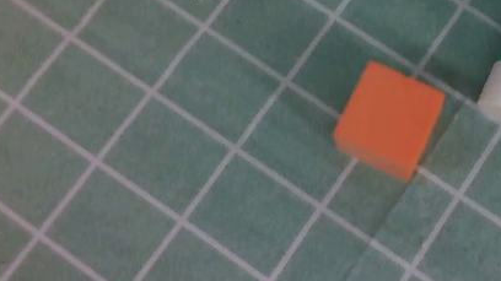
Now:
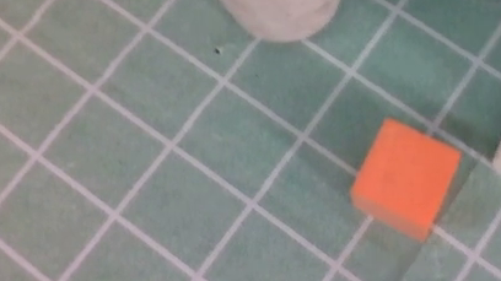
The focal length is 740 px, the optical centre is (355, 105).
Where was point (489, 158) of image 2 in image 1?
[474, 100]
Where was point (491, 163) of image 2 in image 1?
[476, 105]
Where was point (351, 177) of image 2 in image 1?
[335, 120]
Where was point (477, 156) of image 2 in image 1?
[461, 98]
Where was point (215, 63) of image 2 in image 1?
[195, 9]
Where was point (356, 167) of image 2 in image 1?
[339, 111]
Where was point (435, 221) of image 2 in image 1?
[419, 162]
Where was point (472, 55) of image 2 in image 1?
out of view
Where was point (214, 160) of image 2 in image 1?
[196, 105]
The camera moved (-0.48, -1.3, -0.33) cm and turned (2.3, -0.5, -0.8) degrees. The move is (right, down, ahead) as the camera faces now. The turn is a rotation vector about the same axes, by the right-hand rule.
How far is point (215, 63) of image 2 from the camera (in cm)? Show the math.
Match in image 1: (195, 9)
Lens distortion: small
With the camera's turn undone = (195, 9) rotated by (-2.3, 0.5, 0.8) degrees = (204, 37)
Disparity in y = 37 - 63 = -26 px
Pixels from centre = 37 - 105 = -68 px
Depth = (focal length · move down - pixels from centre · move ahead) / disparity = (740 · (-1.3) - (-68) · (-0.33)) / (-26) = (-962 - 22.44) / (-26) = -984.44 / (-26) = 37.9 cm
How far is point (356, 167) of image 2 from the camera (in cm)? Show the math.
Match in image 1: (339, 111)
Lens distortion: small
With the camera's turn undone = (339, 111) rotated by (-2.3, 0.5, 0.8) degrees = (345, 141)
Disparity in y = 141 - 167 = -26 px
Pixels from centre = 141 - 105 = 36 px
Depth = (focal length · move down - pixels from centre · move ahead) / disparity = (740 · (-1.3) - 36 · (-0.33)) / (-26) = (-962 - (-11.88)) / (-26) = -950.12 / (-26) = 36.5 cm
